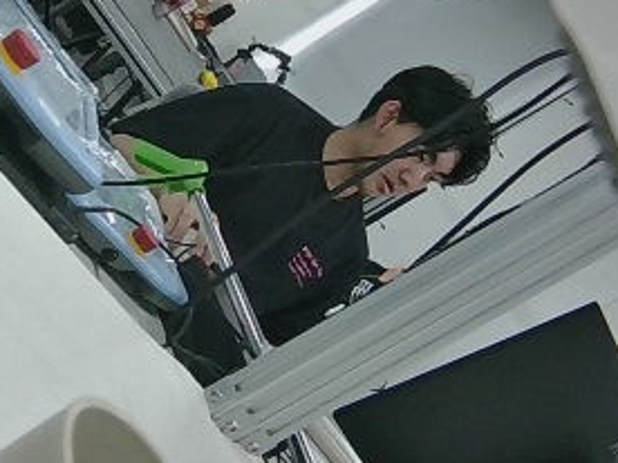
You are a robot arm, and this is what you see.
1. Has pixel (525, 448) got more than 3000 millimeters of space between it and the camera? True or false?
false
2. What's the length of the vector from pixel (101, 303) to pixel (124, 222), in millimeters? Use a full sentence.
The direct distance between pixel (101, 303) and pixel (124, 222) works out to 372 millimeters.
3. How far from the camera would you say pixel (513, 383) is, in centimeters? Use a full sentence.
In this image, the depth of pixel (513, 383) is roughly 120.3 centimeters.
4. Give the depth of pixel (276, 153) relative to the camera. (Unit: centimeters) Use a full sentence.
Along the camera's viewing axis, pixel (276, 153) is 185.0 centimeters out.
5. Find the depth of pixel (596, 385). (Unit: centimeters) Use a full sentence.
From where the picture was taken, pixel (596, 385) is about 122.2 centimeters away.
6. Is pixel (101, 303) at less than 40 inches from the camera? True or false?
true
